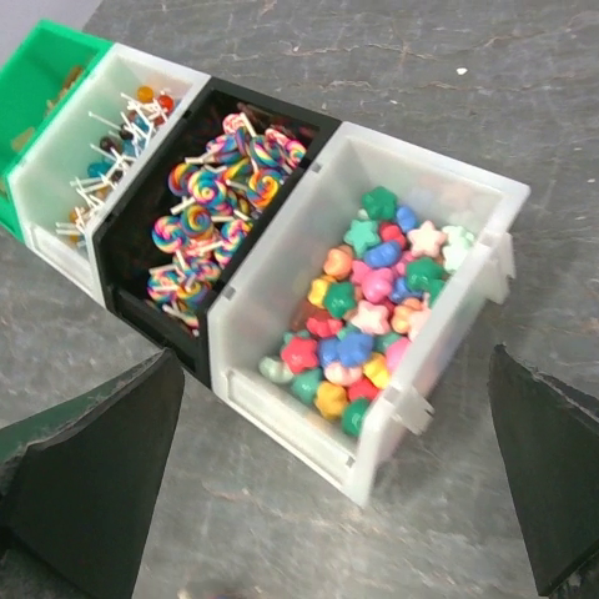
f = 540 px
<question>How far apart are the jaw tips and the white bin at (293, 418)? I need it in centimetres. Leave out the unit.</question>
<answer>16.0</answer>
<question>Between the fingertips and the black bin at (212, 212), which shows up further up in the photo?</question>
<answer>the black bin at (212, 212)</answer>
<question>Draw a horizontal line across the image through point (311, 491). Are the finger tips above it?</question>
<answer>yes</answer>
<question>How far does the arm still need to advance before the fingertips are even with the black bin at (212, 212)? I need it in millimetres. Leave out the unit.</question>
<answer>221</answer>
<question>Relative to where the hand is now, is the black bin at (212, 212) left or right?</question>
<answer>left</answer>
